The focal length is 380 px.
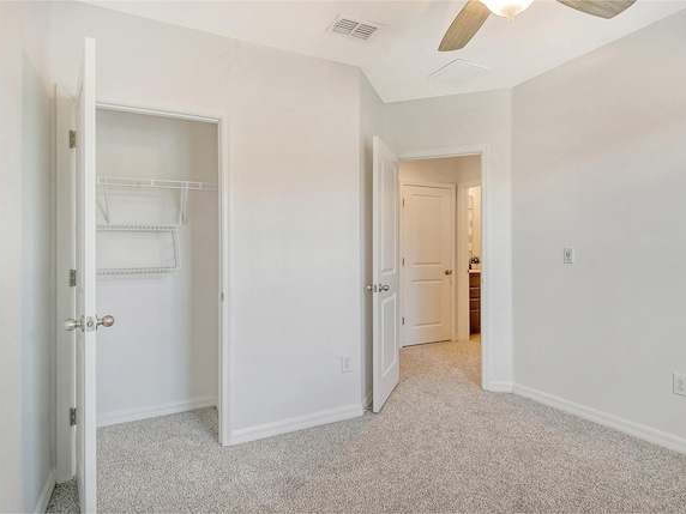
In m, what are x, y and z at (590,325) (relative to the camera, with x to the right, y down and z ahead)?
(1.70, 0.47, 2.57)

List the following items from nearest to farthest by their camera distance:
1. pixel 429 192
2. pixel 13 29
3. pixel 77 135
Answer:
pixel 13 29, pixel 77 135, pixel 429 192

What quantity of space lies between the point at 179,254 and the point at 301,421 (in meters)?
1.44

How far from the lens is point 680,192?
212 centimetres

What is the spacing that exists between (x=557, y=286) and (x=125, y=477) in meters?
2.95

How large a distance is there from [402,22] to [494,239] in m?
1.76

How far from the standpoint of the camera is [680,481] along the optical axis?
6.12 feet

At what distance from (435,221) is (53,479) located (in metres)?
4.11

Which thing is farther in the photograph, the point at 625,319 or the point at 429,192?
the point at 429,192

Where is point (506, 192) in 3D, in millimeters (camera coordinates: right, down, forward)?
(1336, -527, 3068)

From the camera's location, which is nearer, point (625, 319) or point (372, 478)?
point (372, 478)

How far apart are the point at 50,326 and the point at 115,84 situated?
1.28 m

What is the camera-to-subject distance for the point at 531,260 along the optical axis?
294cm

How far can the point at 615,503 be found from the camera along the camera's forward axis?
1703mm

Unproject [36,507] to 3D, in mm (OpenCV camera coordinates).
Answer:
(-1291, 1058, 1640)

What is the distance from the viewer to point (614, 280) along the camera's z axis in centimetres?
244

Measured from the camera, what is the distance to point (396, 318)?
325cm

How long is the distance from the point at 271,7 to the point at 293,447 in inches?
96.6

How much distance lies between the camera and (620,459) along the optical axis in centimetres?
206

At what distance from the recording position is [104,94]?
2.01 metres

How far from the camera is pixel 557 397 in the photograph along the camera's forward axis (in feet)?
9.09

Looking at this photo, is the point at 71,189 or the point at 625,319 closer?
the point at 71,189

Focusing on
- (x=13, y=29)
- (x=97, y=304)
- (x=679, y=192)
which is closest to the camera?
(x=13, y=29)
